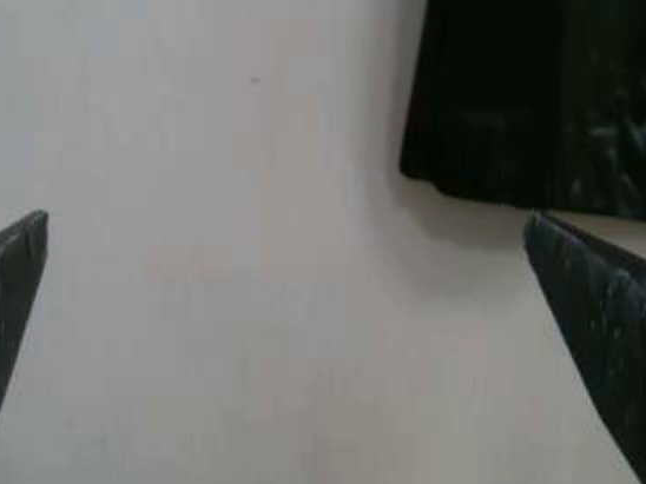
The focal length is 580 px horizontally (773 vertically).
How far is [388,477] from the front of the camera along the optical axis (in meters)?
0.50

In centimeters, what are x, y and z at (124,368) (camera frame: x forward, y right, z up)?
(49.6, -17.7, -8.5)

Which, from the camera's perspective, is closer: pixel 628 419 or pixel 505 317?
pixel 628 419

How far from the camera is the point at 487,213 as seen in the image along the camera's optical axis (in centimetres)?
47.8

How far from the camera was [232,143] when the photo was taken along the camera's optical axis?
0.47 metres

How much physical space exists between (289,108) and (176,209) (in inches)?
4.51

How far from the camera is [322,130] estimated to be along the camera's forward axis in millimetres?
469

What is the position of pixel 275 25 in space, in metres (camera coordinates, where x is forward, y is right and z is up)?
(0.461, -0.039, 0.131)

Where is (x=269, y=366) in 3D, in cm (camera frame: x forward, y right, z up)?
(49.3, -4.7, -8.0)

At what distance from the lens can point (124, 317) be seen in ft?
1.61

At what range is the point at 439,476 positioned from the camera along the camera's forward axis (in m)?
0.50

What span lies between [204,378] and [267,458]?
0.246 feet

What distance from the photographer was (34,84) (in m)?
0.47

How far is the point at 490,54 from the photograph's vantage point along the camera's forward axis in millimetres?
432

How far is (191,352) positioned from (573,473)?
1.051 ft

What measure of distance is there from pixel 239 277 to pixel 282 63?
13.8 cm

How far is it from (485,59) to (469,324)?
0.16 m

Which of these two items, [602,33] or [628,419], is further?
[602,33]

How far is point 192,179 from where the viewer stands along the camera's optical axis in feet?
1.56

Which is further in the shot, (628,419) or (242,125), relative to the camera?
(242,125)

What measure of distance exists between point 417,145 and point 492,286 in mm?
106
